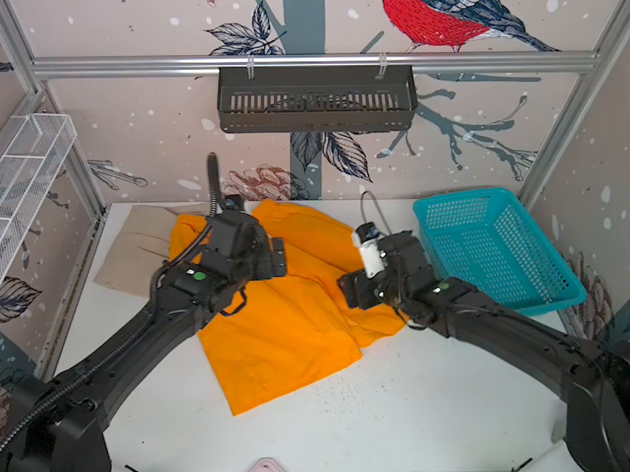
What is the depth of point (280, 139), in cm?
112.3
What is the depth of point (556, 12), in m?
0.89
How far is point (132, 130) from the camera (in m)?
1.09
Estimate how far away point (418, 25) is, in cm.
91.7
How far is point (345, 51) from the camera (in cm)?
95.1
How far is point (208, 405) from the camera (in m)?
0.88
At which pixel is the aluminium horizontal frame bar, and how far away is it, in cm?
(489, 64), 95.2 cm
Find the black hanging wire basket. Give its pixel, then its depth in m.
(382, 97), 0.953 m
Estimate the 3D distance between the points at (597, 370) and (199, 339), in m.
0.71
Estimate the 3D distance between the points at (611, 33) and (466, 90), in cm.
27.9
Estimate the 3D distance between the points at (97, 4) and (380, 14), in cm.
56.8
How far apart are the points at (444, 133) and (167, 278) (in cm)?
81.8
